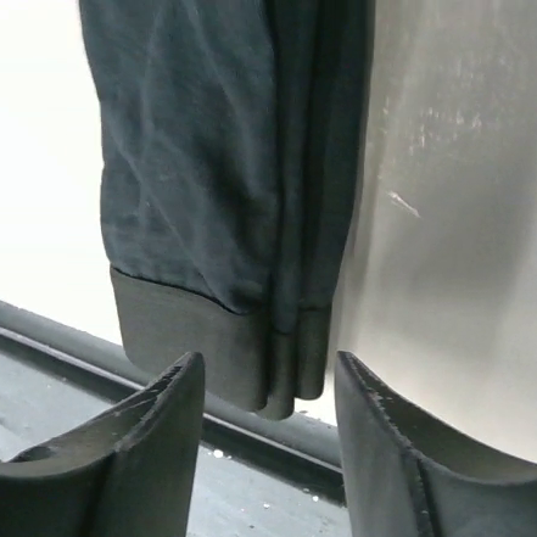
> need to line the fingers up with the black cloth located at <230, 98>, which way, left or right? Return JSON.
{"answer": "left"}
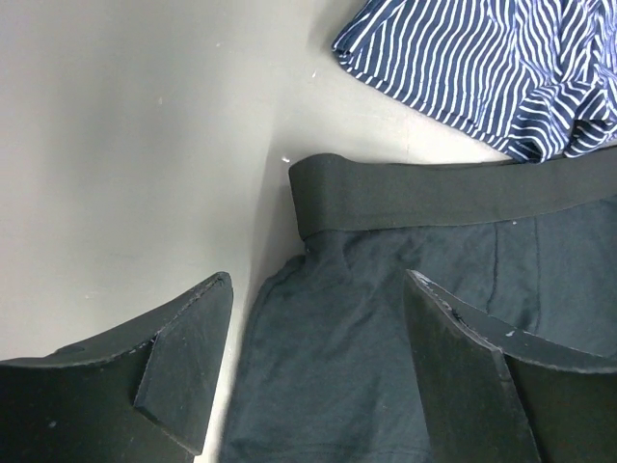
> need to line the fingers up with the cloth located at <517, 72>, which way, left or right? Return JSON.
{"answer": "right"}
